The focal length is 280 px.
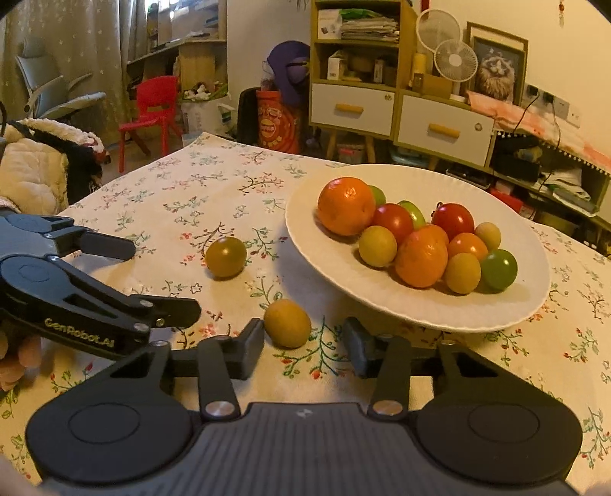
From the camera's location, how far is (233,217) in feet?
0.875

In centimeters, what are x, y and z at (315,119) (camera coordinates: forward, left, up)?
(113.5, -5.4, 61.0)

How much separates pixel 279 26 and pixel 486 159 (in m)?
1.251

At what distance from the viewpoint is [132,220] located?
0.872ft

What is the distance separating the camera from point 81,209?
0.970 feet

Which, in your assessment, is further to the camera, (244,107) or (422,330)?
(244,107)

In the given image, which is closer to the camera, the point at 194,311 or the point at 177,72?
the point at 194,311

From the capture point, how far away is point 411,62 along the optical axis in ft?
2.914

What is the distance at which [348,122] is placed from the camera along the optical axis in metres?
1.068

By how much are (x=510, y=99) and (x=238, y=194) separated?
1.257 metres

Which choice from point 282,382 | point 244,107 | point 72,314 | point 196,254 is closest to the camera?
point 72,314

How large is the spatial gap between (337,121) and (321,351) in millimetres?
1141

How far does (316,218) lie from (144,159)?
166.9cm

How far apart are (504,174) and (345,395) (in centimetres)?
108.0

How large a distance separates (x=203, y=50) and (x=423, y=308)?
1946 millimetres

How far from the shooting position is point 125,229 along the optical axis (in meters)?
0.253

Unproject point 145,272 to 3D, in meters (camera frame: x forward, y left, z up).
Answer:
(0.205, 0.127, -0.011)

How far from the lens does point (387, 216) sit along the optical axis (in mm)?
198

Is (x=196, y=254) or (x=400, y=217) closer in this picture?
(x=400, y=217)

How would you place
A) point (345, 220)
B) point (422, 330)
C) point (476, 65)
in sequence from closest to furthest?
point (422, 330) → point (345, 220) → point (476, 65)

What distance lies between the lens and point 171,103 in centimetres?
133.6

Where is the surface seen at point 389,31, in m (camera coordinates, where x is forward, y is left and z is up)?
(0.759, -0.317, 0.842)

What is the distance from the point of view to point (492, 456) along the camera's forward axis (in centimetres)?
3.5
